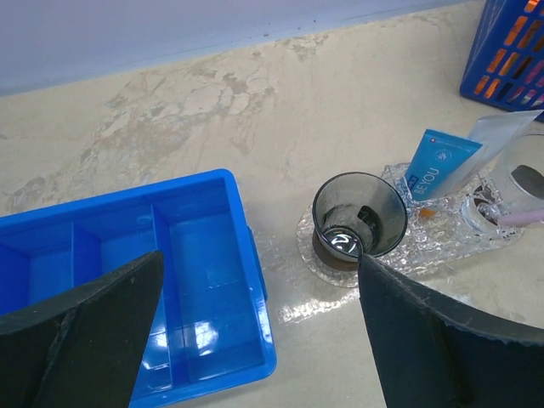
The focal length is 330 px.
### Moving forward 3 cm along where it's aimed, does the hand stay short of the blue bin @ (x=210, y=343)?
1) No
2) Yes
2

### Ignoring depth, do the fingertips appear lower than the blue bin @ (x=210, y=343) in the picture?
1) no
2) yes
1

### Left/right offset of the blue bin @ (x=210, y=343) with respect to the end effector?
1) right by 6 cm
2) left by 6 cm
2

